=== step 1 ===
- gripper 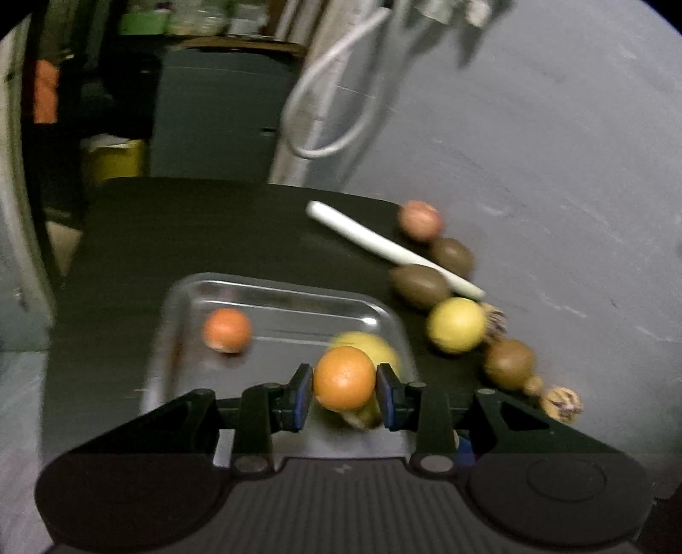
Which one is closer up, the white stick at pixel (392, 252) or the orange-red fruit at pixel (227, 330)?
The orange-red fruit
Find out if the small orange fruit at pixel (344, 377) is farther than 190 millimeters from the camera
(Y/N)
N
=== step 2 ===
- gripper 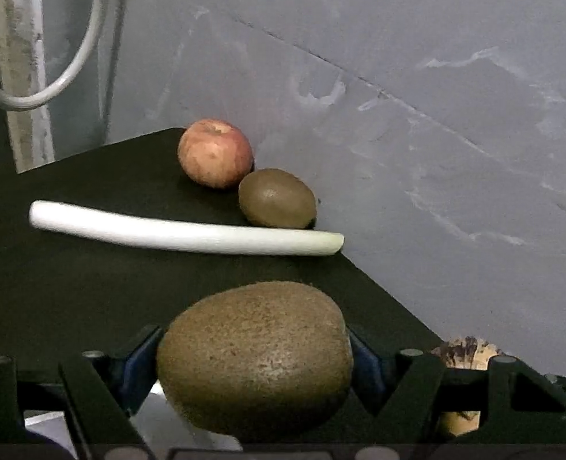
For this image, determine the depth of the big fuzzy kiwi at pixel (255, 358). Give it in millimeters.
Approximately 111 millimeters
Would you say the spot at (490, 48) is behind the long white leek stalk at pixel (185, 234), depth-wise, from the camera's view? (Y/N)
N
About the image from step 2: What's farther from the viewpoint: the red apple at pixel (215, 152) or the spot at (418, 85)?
The red apple at pixel (215, 152)
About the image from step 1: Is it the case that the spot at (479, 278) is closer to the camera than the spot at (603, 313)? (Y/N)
N
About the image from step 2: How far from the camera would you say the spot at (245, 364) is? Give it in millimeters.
Approximately 111 millimeters
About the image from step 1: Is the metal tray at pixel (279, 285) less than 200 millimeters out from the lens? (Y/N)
N
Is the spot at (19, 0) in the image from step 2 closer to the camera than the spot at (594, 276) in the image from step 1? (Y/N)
N
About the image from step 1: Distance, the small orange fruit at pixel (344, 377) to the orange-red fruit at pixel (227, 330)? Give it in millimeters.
Approximately 106 millimeters
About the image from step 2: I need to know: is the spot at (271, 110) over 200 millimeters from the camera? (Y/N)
Y
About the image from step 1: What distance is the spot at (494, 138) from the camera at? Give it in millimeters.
Approximately 366 millimeters
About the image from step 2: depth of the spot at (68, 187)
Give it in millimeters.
Approximately 349 millimeters
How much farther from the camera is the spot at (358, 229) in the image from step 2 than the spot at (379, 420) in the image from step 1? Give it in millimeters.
147 millimeters
